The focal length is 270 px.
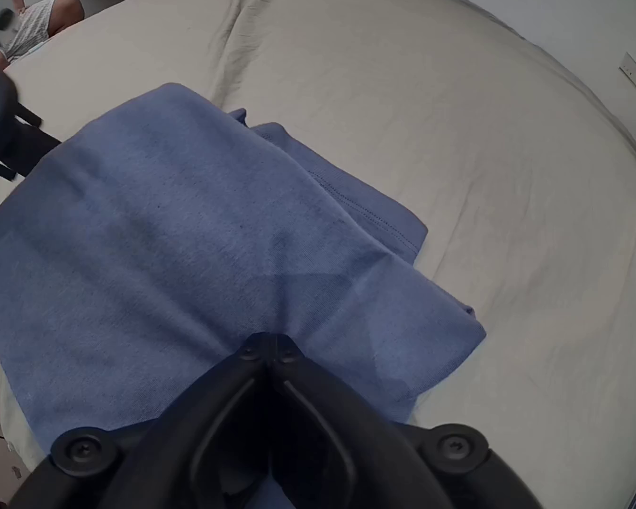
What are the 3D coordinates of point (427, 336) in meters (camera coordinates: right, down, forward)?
(0.052, 0.039, 0.119)

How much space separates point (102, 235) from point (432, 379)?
17.9 cm

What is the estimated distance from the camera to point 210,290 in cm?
11.4

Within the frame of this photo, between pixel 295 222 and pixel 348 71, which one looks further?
pixel 348 71

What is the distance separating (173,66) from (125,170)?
0.19 meters

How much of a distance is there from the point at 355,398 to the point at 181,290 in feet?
0.29

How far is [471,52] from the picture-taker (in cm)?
33.4

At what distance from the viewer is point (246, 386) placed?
74mm

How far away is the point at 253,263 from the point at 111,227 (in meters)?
0.08

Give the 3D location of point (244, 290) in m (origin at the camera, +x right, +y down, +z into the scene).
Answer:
(-0.032, 0.017, 0.117)

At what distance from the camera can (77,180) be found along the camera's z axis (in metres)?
0.11

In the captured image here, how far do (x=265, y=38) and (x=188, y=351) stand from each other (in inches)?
13.33

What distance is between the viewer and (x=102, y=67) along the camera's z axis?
211 mm

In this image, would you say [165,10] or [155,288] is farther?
[165,10]

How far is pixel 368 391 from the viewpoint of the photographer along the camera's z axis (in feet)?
0.37

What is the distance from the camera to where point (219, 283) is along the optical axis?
0.378 feet

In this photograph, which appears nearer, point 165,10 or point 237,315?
point 237,315

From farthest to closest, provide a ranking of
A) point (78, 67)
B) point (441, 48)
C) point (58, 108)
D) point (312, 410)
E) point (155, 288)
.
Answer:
point (441, 48) > point (78, 67) > point (58, 108) > point (155, 288) > point (312, 410)

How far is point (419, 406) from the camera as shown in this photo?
0.12 meters

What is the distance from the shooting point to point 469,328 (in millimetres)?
120

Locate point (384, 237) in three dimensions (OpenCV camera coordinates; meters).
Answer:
(0.037, -0.009, 0.146)

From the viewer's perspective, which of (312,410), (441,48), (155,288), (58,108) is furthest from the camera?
(441,48)

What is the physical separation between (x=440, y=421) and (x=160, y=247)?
6.55 inches
